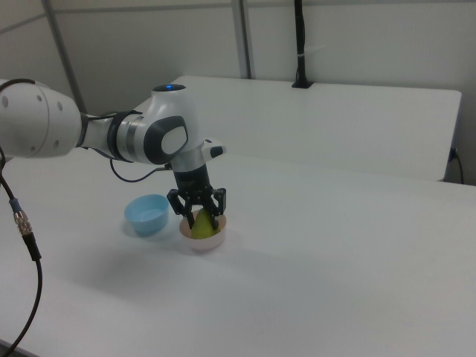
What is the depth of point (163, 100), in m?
0.88
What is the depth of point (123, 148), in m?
0.87
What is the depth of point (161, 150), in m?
0.85
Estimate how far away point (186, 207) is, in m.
1.05
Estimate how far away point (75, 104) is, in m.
0.70
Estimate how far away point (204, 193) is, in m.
1.02
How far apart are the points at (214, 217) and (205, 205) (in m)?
0.04
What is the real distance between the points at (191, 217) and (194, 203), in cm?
5.4
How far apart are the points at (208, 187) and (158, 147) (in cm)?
20.4
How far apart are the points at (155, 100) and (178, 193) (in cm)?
24.8
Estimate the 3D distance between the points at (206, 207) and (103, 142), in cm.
27.6
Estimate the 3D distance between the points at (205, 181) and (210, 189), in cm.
3.2
